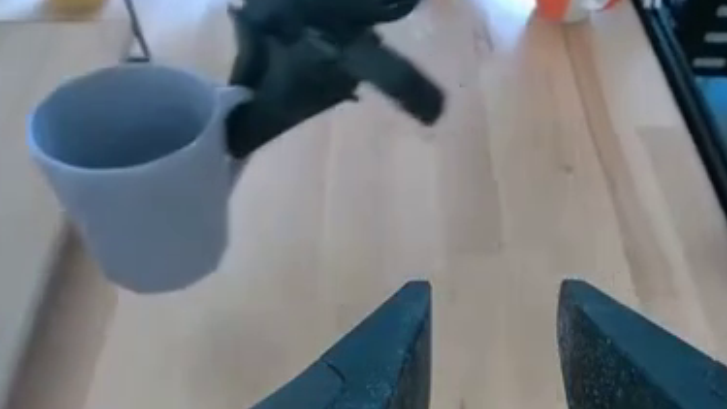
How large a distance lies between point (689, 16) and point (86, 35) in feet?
2.344

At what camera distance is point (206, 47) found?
644 millimetres

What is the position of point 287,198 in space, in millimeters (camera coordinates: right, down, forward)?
(-59, -5, 518)

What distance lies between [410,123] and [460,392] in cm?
25.4

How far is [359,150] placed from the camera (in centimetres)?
54.9

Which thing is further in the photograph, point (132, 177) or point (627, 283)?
point (627, 283)

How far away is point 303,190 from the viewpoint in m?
0.522

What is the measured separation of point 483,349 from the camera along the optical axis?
428mm

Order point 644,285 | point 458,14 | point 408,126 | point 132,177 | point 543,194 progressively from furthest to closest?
point 458,14 → point 408,126 → point 543,194 → point 644,285 → point 132,177

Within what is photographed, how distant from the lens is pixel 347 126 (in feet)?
1.859

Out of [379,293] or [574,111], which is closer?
[379,293]

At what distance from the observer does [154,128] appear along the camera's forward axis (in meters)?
0.358

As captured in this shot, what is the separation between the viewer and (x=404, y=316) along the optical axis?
3.47 inches

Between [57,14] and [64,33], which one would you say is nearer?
[64,33]

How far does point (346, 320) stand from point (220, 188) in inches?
6.06

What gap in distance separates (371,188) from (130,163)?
21.0 centimetres

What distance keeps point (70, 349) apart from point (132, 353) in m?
0.042

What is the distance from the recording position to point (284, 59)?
1.062 ft

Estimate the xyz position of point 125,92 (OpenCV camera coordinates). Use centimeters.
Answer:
(-12.6, -6.0, 34.9)

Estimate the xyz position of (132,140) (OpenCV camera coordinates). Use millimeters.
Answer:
(-125, -35, 359)

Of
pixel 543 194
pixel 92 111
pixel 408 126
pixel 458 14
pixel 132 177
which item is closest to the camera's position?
pixel 132 177

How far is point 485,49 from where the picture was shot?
2.079 feet

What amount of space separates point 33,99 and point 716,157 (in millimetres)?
578
